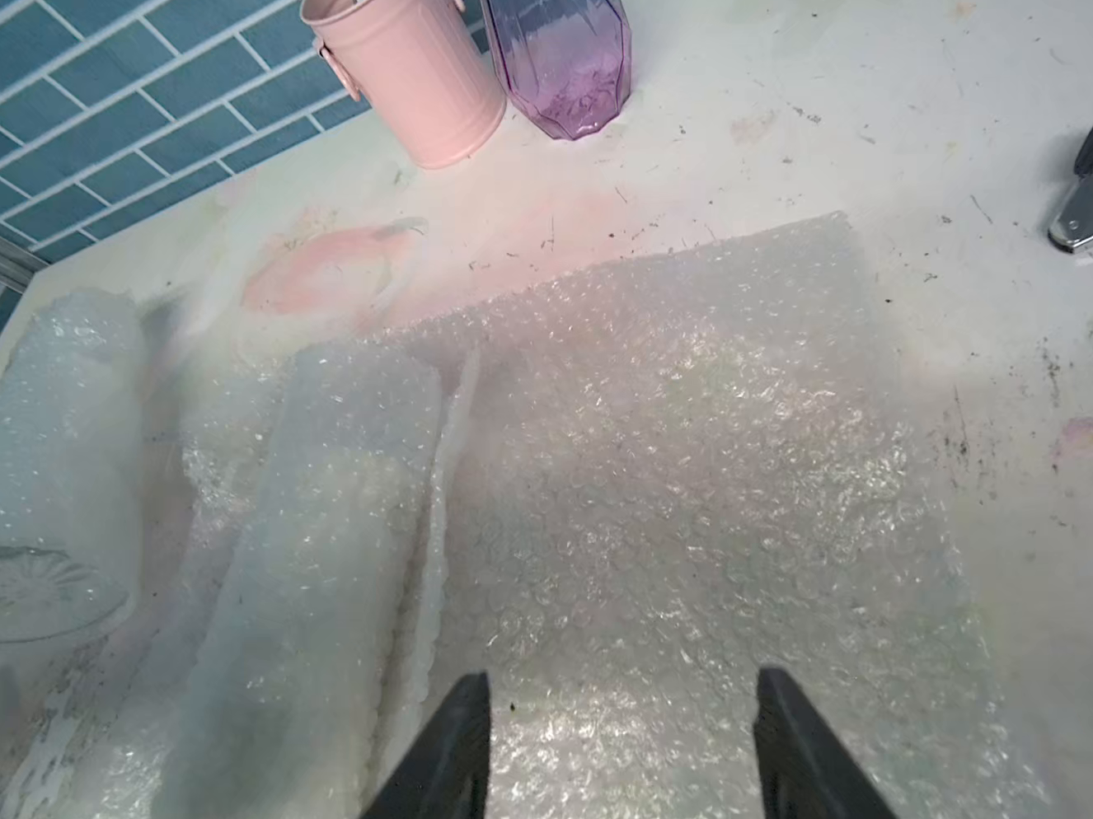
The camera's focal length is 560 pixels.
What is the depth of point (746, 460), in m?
0.244
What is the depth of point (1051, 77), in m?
0.283
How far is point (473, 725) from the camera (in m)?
0.084
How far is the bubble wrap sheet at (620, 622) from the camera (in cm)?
23.3
